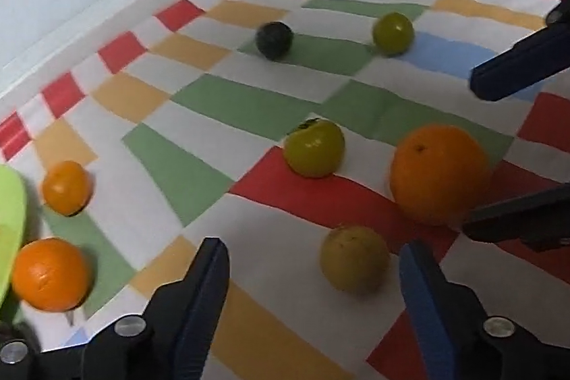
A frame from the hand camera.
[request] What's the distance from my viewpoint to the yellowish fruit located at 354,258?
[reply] 0.140 metres
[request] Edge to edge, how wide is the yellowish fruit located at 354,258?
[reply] 0.026 metres
